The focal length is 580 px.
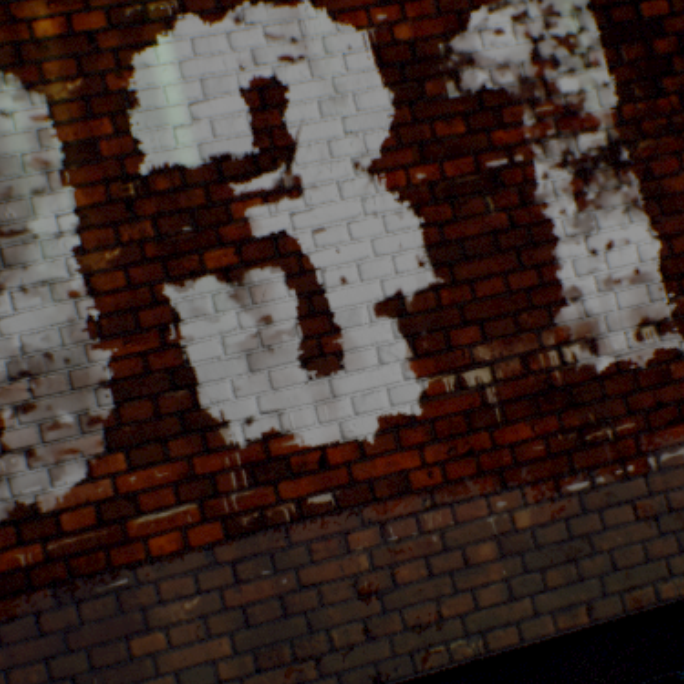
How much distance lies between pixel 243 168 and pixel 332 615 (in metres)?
1.92

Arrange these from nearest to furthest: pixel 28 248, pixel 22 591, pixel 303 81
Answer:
pixel 22 591 → pixel 28 248 → pixel 303 81

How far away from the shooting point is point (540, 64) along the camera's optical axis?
2.72 metres

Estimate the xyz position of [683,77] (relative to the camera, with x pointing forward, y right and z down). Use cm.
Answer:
(277, 159, -122)

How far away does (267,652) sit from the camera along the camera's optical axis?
2311mm

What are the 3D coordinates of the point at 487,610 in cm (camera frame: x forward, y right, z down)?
(240, 62, 114)

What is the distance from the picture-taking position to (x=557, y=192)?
2.65 meters

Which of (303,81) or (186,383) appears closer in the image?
(186,383)

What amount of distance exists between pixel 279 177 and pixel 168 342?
2.77 ft

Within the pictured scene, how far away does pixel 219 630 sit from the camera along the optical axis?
2.31 m

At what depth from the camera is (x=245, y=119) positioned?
2583mm

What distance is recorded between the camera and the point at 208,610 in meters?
2.32

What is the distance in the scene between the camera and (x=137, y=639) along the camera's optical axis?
89.9 inches

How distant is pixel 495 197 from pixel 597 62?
81 centimetres

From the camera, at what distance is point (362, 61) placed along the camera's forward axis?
266 centimetres

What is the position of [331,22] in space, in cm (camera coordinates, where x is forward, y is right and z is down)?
(267, -5, -139)

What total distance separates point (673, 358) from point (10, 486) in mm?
2874

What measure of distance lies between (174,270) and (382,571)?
1531 millimetres

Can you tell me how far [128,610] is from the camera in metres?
2.30

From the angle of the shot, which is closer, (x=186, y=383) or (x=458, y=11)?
(x=186, y=383)

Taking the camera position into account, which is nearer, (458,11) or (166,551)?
(166,551)

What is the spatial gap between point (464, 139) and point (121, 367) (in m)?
1.78

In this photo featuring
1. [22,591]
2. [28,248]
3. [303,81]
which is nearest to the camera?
[22,591]
